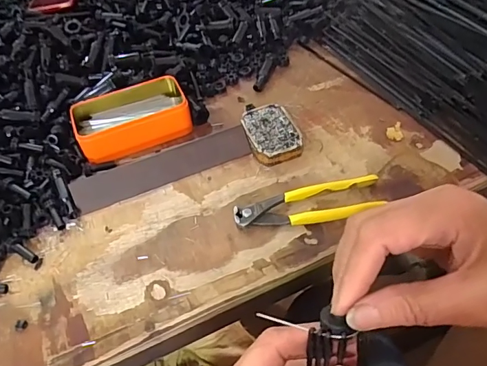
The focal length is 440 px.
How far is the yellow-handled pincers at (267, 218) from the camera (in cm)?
48.1
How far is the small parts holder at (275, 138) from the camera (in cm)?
54.7
